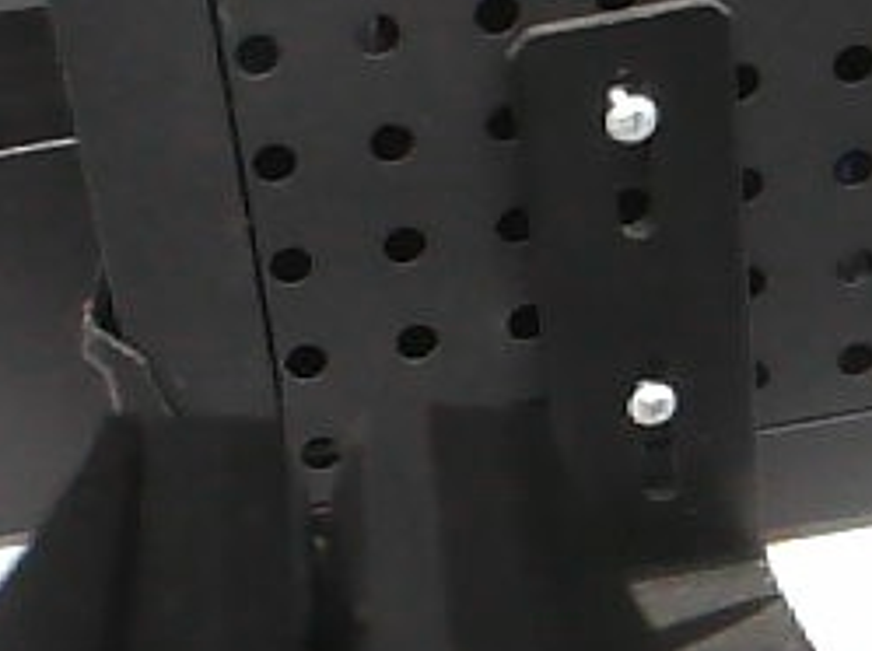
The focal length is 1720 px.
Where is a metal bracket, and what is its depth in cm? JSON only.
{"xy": [621, 92], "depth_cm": 22.9}
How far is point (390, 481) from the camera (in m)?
0.099
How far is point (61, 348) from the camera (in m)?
0.276
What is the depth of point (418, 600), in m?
0.088
